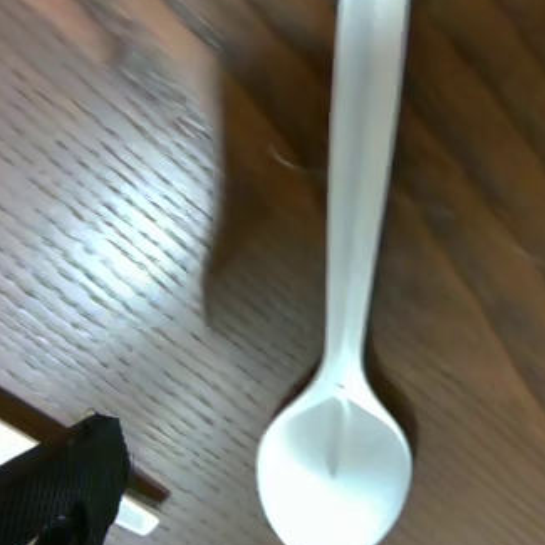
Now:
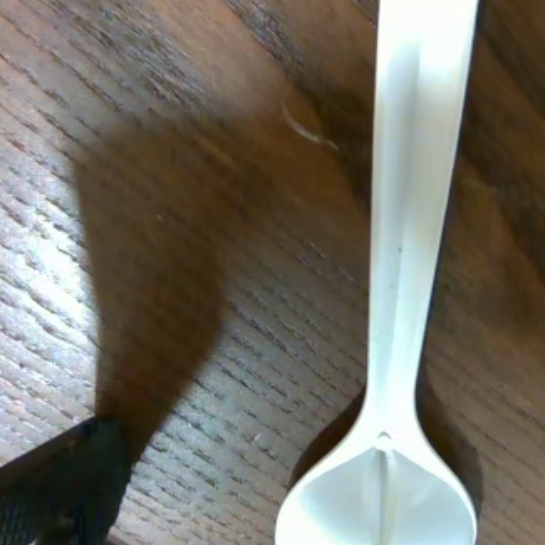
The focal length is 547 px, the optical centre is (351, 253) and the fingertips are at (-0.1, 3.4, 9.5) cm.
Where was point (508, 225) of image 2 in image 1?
[430, 231]
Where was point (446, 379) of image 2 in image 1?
[388, 347]
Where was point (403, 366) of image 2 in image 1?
[353, 330]
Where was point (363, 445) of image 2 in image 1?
[323, 394]
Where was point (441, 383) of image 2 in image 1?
[384, 349]
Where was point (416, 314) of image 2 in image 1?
[362, 289]
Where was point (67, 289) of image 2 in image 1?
[112, 269]
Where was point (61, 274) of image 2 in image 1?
[108, 257]
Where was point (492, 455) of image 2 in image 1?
[425, 407]
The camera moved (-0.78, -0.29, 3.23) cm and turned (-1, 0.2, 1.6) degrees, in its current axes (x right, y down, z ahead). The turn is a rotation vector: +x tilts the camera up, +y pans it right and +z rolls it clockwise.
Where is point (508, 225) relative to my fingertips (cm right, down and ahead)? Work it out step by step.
In image 1: (430, 231)
Lens distortion: small
Corrected for the turn = (430, 231) rotated by (1, -0.2, -1.6) degrees = (427, 219)
Shift in x = 427 − 508 = -81 px
Pixels from centre = 427 − 351 = 76 px
Depth = (focal length × move right − pixels from centre × move ahead) / shift = (547 × (-0.78) − 76 × 3.23) / (-81) = (-426.66 − 245.48) / (-81) = -672.14 / (-81) = 8.3 cm
Right of the camera = (x − centre x) × depth / focal length = (508 − 351) × 8.3 / 547 = 2.4 cm
Down from the camera = (y − centre y) × depth / focal length = (225 − 253) × 8.3 / 547 = -0.4 cm
Offset = (right, down, depth) − fingertips = (2.4, -0.4, 8.3) − (-0.1, 3.4, 9.5) = (2.5, -3.8, -1.2) cm
Would closing now pinch that exact spot? no
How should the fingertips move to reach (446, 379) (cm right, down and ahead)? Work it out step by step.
In image 1: (388, 347)
Lens distortion: small
Corrected for the turn = (388, 347) rotated by (1, -0.2, -1.6) degrees = (388, 336)
Shift in x = 388 − 446 = -58 px
Pixels from centre = 388 − 351 = 37 px
Depth = (focal length × move right − pixels from centre × move ahead) / shift = (547 × (-0.78) − 37 × 3.23) / (-58) = (-426.66 − 119.51) / (-58) = -546.17 / (-58) = 9.4 cm
Right of the camera = (x − centre x) × depth / focal length = (446 − 351) × 9.4 / 547 = 1.6 cm
Down from the camera = (y − centre y) × depth / focal length = (379 − 253) × 9.4 / 547 = 2.2 cm
Offset = (right, down, depth) − fingertips = (1.6, 2.2, 9.4) − (-0.1, 3.4, 9.5) = (1.7, -1.2, -0.1) cm
Would closing now pinch that exact spot? maybe
